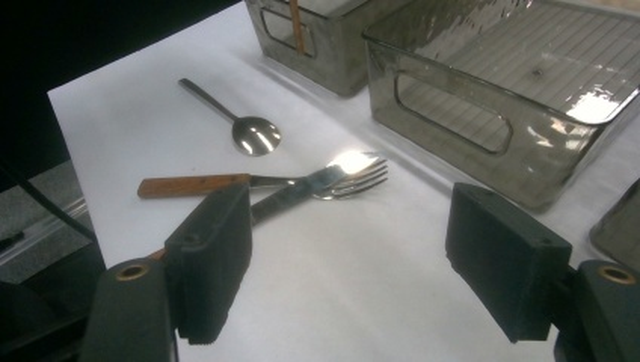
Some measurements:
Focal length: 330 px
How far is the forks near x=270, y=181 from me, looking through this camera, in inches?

Looks like 9.8 in.

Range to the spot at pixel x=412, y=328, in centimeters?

Depth: 17.6 cm.

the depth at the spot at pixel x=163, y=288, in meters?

0.061 m, roughly.

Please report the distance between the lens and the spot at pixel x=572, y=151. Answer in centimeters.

I'd estimate 16.1 cm.

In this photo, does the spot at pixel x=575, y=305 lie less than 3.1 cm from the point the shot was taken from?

No

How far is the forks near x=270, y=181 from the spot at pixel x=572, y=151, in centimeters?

The distance is about 18.5 cm.

